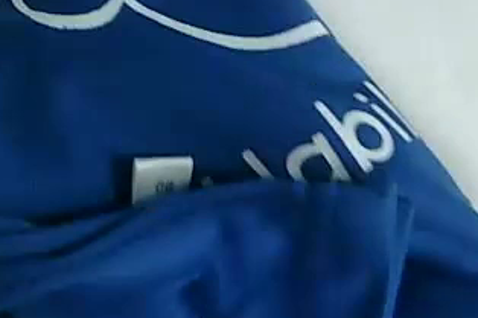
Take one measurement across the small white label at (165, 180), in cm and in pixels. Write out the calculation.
True size ≈ 1.4 cm
Opposite edges: (131, 180), (191, 180)
Size in the image = 191 − 131 = 60 px
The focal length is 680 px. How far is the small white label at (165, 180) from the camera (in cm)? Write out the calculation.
Depth = focal length × true size ÷ size in the image = 680 × 1.4 ÷ 60 = 15.9 cm
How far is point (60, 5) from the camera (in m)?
0.162
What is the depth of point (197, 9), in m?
0.167
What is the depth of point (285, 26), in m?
0.169
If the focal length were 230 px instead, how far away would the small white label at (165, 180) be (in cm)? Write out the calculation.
Depth = focal length × true size ÷ size in the image = 230 × 1.4 ÷ 60 = 5.4 cm
